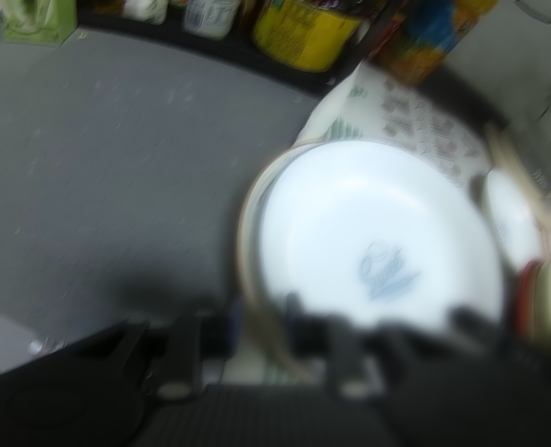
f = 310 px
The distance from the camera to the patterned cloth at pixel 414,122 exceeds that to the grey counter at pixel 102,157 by 0.162 m.
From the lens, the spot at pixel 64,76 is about 0.221 m away.
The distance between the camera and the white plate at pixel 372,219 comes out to 0.225 m.
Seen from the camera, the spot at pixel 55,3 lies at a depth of 0.182 m.
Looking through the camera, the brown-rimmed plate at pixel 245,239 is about 0.181 m away.
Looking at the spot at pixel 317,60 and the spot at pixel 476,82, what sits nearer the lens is the spot at pixel 317,60.
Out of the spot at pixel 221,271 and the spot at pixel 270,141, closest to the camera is the spot at pixel 221,271.
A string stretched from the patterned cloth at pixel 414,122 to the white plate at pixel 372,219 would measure 0.227 m.
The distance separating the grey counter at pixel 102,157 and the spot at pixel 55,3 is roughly 0.180 m.
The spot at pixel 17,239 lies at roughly 0.163 m from the camera.
